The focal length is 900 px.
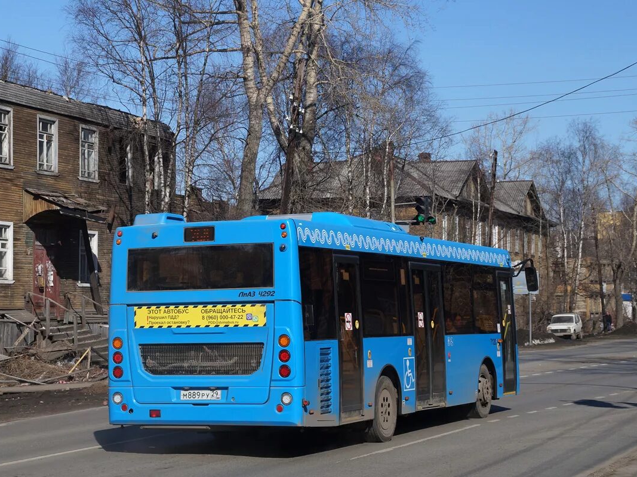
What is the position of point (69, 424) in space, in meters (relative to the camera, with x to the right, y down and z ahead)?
(-4.09, 3.06, 14.71)

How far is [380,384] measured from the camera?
11.9 meters

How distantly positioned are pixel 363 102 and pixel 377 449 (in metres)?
17.5

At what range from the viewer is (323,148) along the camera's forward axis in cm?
3604

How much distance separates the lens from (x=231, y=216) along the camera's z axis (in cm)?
3279

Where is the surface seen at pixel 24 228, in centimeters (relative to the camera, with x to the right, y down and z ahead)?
(-947, -34, 2887)

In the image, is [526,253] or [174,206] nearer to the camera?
[174,206]

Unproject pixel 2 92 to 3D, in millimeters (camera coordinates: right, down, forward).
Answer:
(-9792, -4536, 27707)

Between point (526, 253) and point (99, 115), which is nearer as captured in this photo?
point (99, 115)

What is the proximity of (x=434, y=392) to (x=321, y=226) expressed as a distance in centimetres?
395

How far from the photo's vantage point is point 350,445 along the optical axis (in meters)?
11.8

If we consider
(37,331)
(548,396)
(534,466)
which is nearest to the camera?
(534,466)

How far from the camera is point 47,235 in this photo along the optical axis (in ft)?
98.3

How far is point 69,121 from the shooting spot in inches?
1207

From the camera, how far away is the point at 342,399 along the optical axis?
35.3ft

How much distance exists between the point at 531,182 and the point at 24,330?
170ft

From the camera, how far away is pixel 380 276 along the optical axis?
1212 centimetres

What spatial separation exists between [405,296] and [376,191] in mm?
27037

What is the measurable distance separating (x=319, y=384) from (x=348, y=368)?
2.47 ft

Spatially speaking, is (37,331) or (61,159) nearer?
(37,331)

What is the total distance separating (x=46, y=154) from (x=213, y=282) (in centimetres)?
2116

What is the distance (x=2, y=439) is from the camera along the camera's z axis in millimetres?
12836

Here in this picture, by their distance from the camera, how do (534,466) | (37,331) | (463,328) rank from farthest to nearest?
1. (37,331)
2. (463,328)
3. (534,466)
